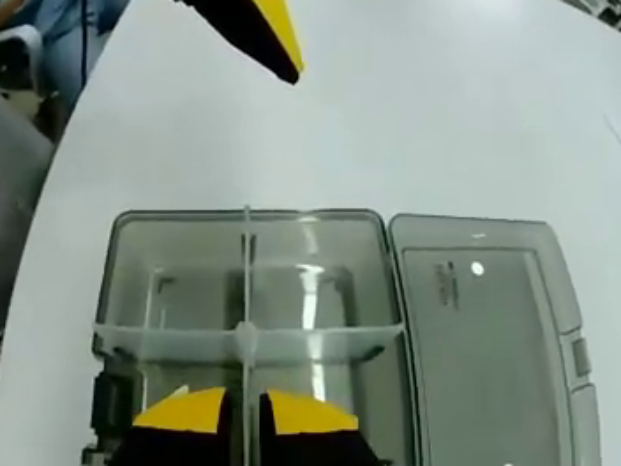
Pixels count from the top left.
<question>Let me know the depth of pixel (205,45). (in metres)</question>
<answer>Depth: 0.290 m.</answer>
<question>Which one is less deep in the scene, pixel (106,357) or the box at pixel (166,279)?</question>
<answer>Pixel (106,357), it seems.</answer>
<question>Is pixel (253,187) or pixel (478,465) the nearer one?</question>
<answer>I'd say pixel (478,465).</answer>
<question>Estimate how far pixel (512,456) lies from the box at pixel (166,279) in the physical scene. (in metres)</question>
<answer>About 0.192 m.</answer>
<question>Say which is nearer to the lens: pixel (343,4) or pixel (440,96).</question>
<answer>Pixel (440,96) sits closer.</answer>
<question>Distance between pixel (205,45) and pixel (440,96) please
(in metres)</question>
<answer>About 0.207 m.</answer>
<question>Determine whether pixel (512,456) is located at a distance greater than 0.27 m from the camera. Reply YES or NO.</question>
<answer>NO</answer>
